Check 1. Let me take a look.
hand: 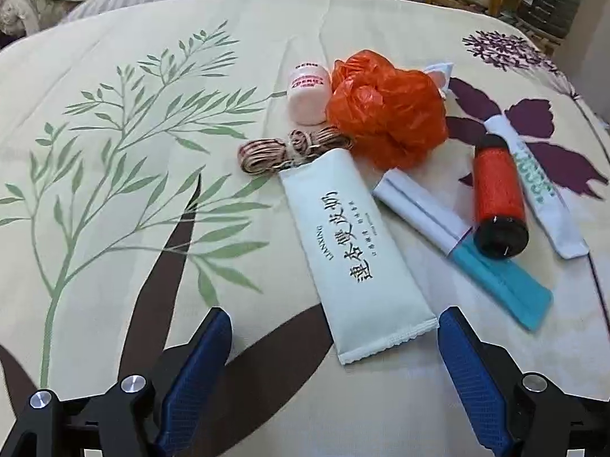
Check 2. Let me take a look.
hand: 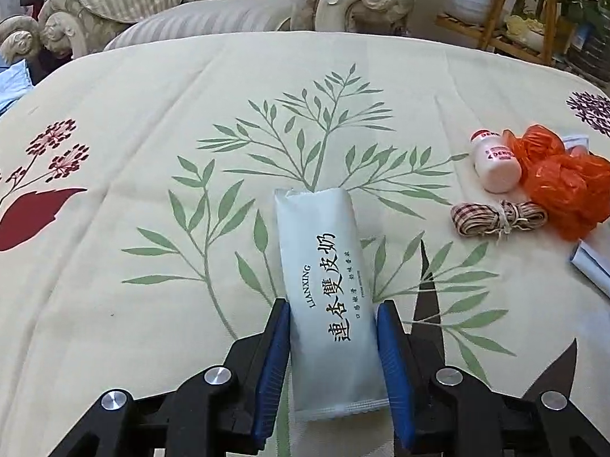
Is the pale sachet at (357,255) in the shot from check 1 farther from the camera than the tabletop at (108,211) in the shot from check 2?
no
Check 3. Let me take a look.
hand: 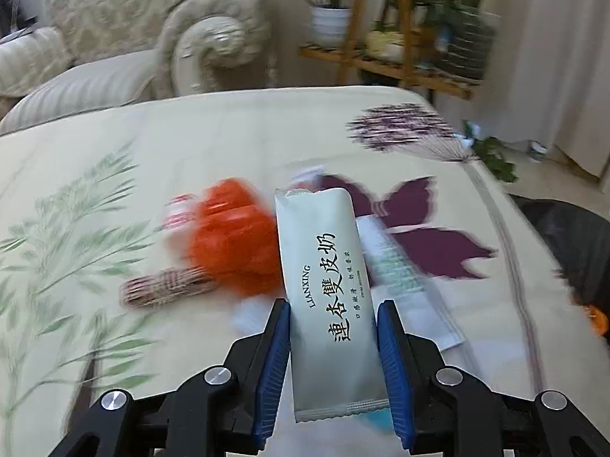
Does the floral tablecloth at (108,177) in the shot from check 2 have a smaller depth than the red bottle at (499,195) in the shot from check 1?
no
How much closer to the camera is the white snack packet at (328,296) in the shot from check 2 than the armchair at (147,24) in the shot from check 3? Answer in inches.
40.6
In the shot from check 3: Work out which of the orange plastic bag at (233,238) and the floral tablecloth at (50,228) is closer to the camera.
orange plastic bag
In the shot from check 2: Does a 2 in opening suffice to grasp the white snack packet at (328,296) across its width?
yes
